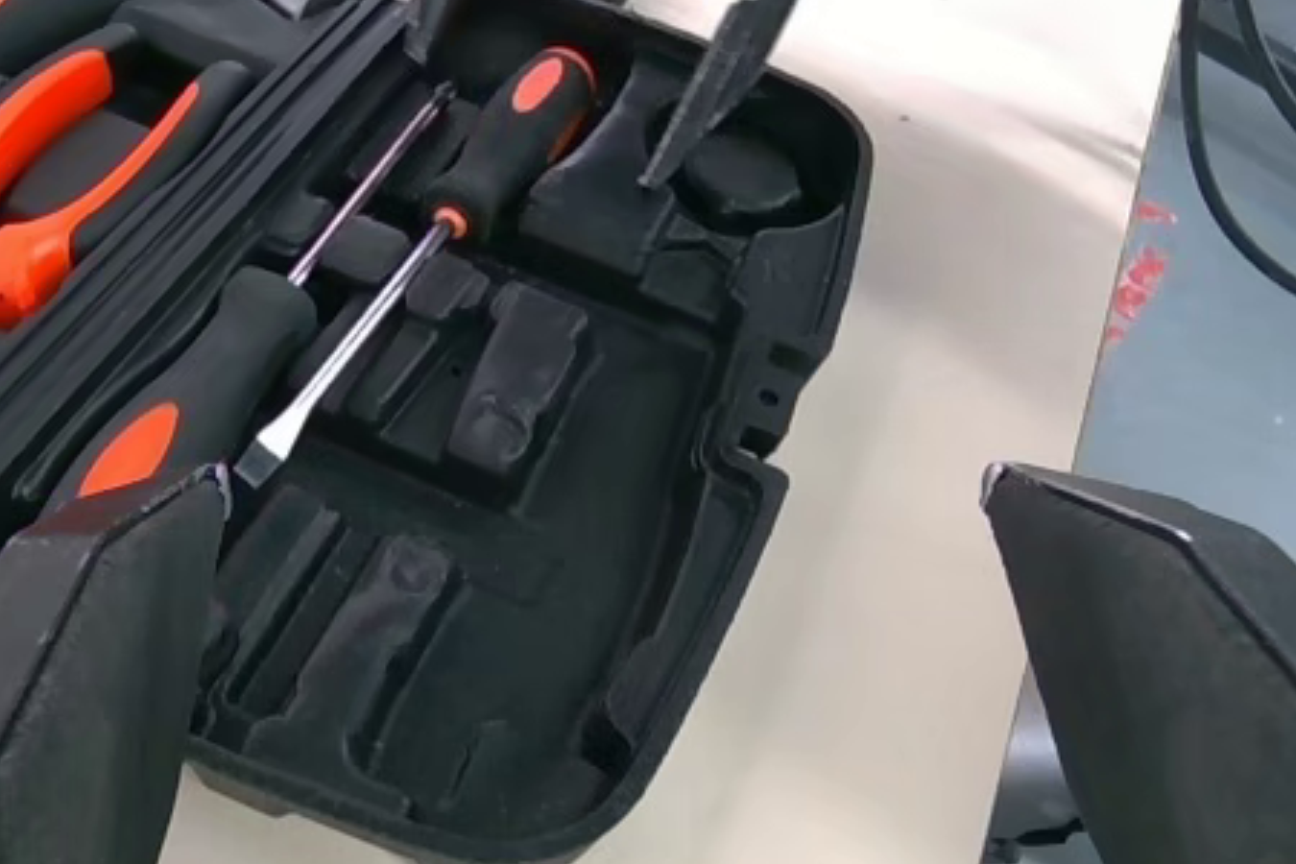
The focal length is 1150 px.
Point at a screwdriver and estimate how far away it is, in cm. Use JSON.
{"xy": [182, 427], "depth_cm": 22.4}
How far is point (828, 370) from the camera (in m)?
0.299
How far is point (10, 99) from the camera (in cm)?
27.2
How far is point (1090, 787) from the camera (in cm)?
8.6
